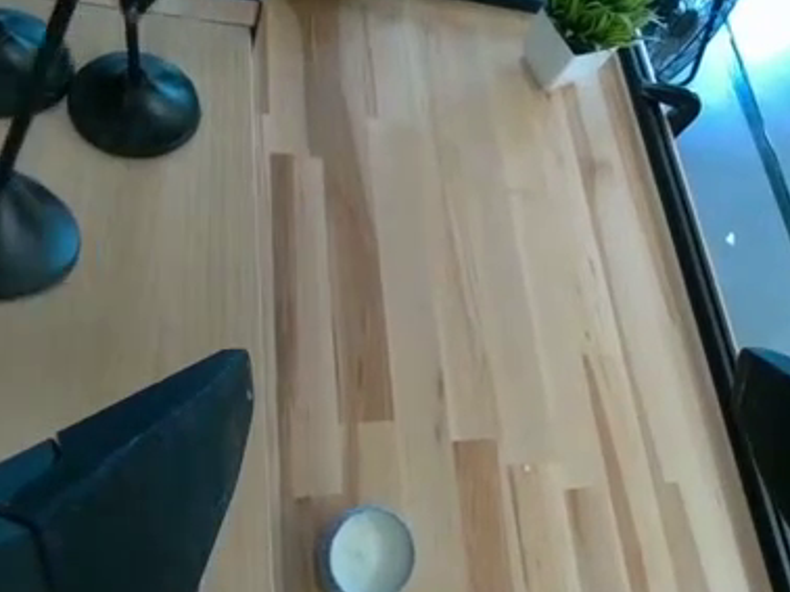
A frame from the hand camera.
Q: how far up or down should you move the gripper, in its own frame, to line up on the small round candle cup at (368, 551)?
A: down 11.2 in
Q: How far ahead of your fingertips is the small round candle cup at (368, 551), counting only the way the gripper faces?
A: roughly 10.0 in
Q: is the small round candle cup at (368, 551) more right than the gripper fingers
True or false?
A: false
